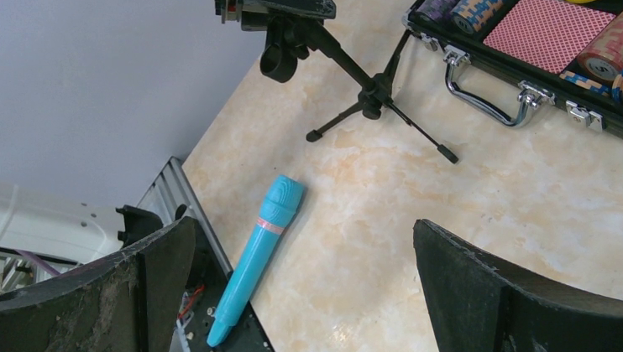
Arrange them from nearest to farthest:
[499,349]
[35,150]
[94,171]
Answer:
[499,349] → [35,150] → [94,171]

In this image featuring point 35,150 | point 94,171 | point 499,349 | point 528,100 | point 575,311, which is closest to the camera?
point 575,311

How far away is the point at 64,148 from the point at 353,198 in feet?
1.844

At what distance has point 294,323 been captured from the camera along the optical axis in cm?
41.8

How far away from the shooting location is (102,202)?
75.2 centimetres

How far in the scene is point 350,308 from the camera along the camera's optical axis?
380 millimetres

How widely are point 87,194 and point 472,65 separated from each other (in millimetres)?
728

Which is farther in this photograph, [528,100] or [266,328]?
[266,328]

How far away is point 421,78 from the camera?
43.3cm

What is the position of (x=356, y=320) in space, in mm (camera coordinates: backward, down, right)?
(-371, 148, 46)

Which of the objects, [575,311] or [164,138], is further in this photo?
[164,138]

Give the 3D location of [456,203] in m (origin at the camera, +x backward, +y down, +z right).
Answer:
(-0.349, 0.026, 0.140)

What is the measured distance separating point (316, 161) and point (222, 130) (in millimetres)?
269

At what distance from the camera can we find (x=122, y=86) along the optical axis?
662 millimetres

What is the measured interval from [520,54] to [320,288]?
0.316m

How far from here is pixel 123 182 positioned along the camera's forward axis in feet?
2.470

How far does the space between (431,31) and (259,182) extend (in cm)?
31.6

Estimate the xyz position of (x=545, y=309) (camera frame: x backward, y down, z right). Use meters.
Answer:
(-0.066, 0.025, 0.043)

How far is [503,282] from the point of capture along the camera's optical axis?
0.083 m

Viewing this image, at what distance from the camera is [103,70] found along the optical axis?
0.634m

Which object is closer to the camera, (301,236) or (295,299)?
(295,299)

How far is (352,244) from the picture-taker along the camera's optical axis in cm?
40.8

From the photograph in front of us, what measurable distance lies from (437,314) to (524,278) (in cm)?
4.3
